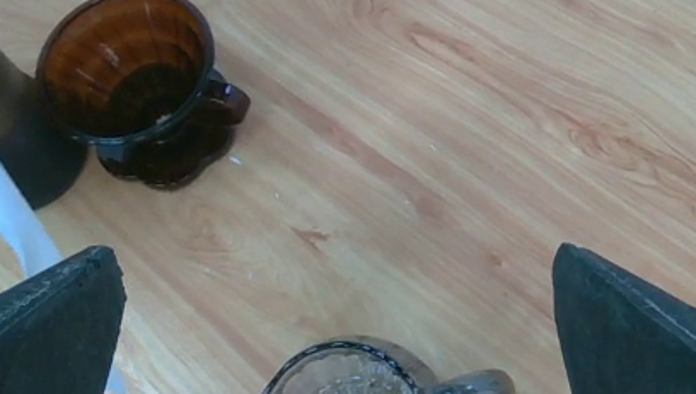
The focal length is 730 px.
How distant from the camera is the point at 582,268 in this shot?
13.2 centimetres

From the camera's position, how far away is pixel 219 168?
47.6 cm

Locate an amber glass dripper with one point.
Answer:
[135, 77]

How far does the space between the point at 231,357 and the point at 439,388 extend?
147 millimetres

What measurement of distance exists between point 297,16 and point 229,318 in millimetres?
217

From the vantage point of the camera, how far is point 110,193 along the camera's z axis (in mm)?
476

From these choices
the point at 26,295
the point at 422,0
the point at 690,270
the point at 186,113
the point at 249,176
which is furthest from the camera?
the point at 422,0

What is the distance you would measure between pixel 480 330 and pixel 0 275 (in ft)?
0.98

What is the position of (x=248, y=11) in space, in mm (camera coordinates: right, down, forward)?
(-72, -134, 521)

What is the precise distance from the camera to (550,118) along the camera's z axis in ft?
1.54

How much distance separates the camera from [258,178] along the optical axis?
0.47m

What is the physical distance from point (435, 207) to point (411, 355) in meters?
0.10

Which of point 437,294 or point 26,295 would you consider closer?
point 26,295

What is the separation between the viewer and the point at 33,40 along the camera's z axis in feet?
1.73

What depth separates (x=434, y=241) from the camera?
446 mm

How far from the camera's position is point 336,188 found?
464mm

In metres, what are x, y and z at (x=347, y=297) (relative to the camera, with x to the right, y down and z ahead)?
(-0.001, 0.060, 0.438)

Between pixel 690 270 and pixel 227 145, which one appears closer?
pixel 690 270
